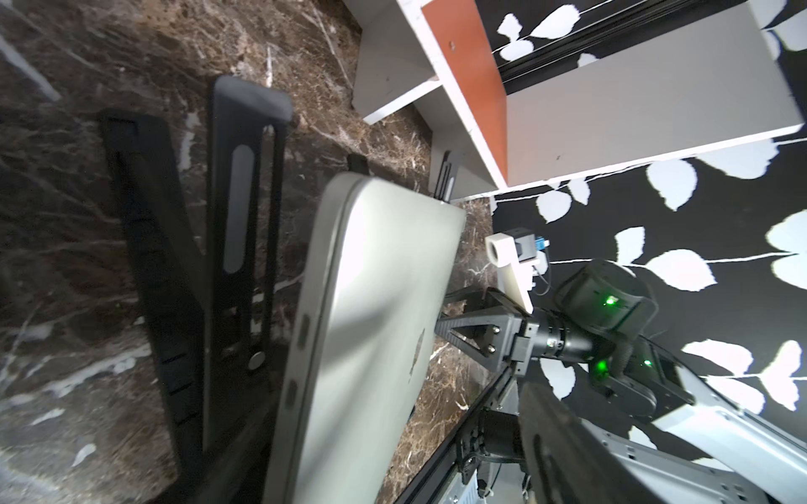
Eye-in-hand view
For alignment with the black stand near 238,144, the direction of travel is left.
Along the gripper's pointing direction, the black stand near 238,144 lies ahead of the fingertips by 4.0 cm.
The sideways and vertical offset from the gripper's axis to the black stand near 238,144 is 5.4 cm to the left and 7.3 cm up.
